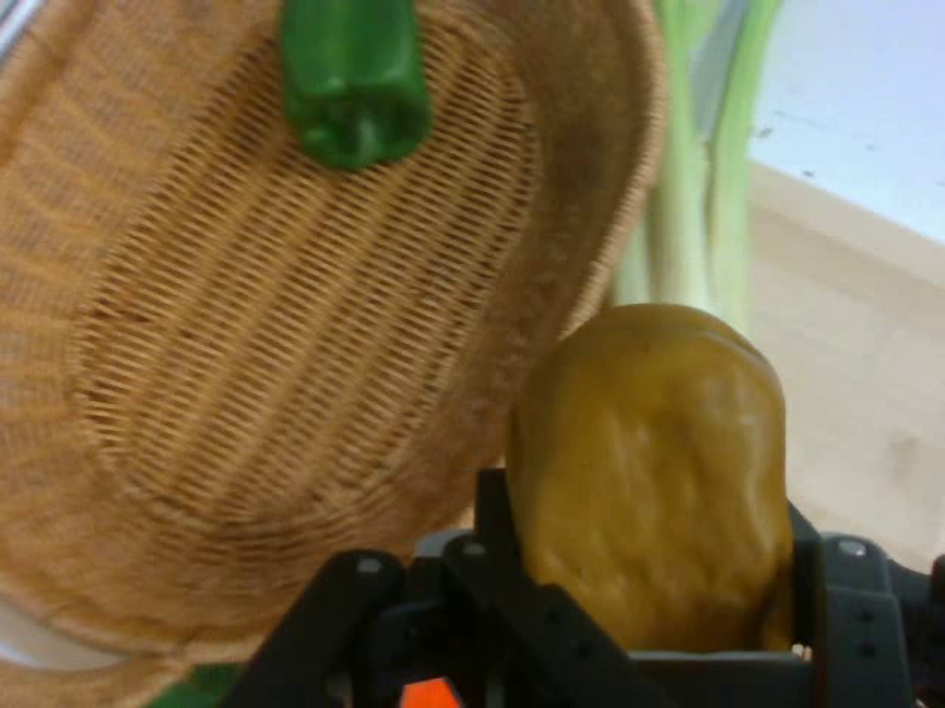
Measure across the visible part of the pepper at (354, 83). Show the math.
True size ≈ 5.8 cm
Opposite edges: (284, 87), (424, 80)
Size in the image = sqrt((424 - 284)^2 + (87 - 80)^2) = 140 px
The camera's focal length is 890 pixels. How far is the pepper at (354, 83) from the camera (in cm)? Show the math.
Distance = focal length * true size / size in the image = 890 * 5.8 / 140 = 36.9 cm
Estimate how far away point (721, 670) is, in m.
0.110
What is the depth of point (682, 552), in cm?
13.6
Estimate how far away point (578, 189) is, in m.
0.412
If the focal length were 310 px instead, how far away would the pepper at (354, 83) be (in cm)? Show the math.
Distance = focal length * true size / size in the image = 310 * 5.8 / 140 = 12.8 cm
